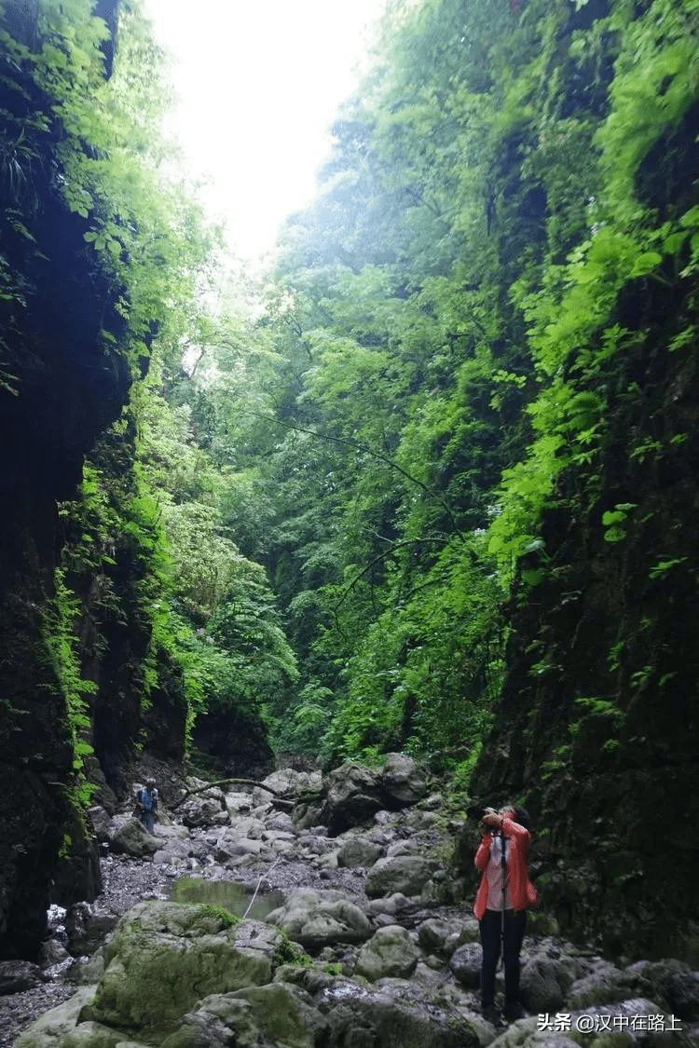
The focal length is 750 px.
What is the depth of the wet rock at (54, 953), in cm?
694.9
